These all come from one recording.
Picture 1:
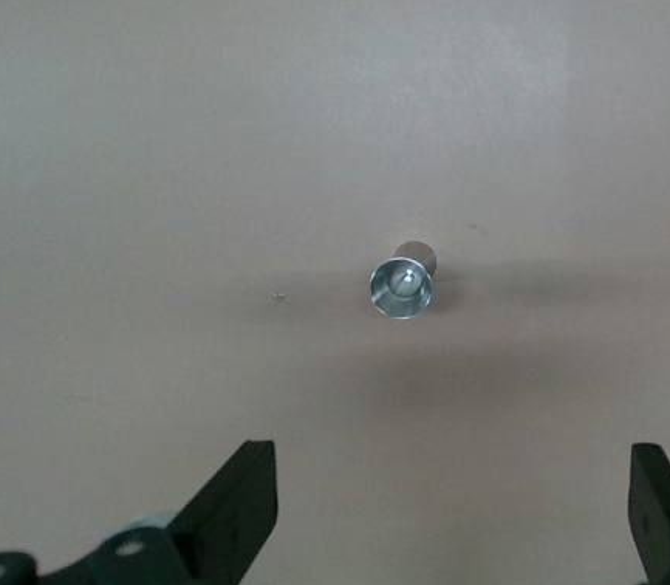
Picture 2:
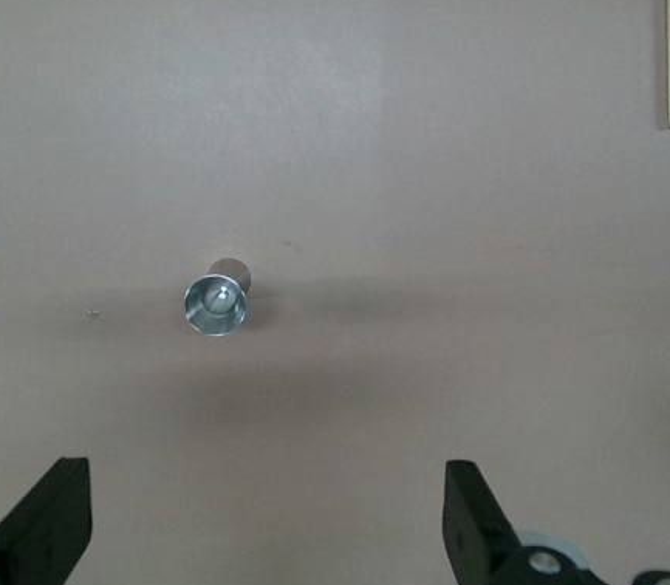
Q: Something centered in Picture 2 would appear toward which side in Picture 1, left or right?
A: Right
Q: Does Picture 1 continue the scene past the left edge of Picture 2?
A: Yes
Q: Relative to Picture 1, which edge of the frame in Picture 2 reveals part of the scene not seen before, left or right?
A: Right
